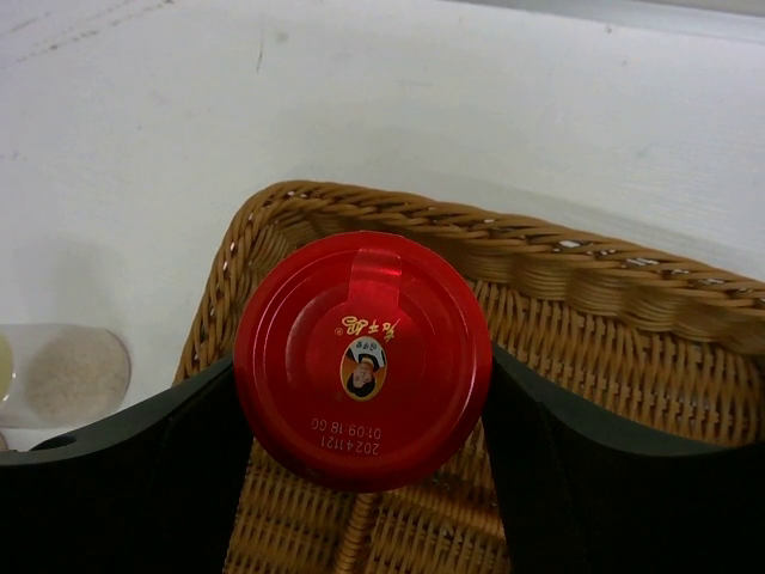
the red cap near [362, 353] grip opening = 0.06 m
